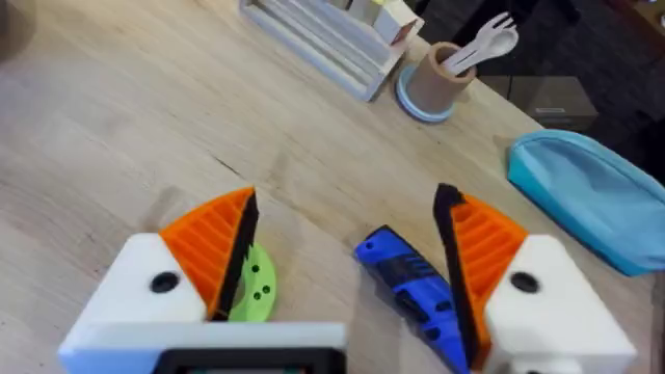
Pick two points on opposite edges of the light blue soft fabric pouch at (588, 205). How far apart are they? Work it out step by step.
True size: about 10.7 cm
Edge pixels: (568, 232), (625, 159)
Size in the image = sqrt((625 - 568)^2 + (232 - 159)^2) = 93 px
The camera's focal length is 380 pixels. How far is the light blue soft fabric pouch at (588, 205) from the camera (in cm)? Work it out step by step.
Distance = focal length * true size / size in the image = 380 * 10.7 / 93 = 43.7 cm
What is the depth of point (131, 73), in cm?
36.1
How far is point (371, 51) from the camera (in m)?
0.415
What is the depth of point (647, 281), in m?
0.483
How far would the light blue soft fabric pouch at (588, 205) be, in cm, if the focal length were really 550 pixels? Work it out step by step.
Distance = focal length * true size / size in the image = 550 * 10.7 / 93 = 63.3 cm
